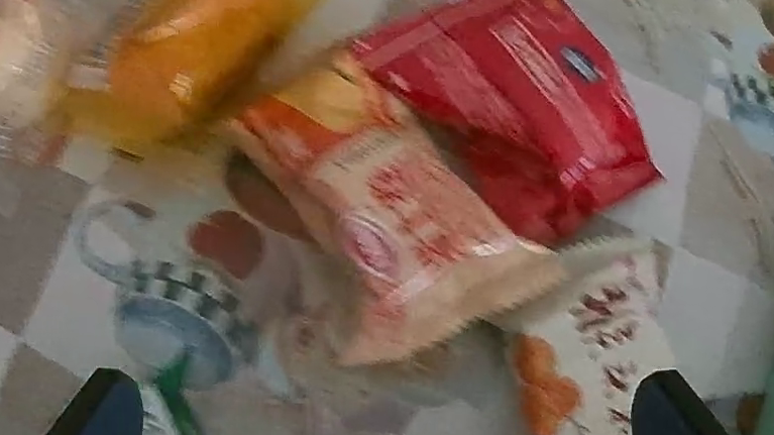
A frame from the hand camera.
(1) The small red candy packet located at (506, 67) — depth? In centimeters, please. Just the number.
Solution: 17.8
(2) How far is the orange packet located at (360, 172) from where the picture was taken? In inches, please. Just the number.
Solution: 6.6
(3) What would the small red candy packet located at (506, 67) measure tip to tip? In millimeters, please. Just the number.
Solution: 82
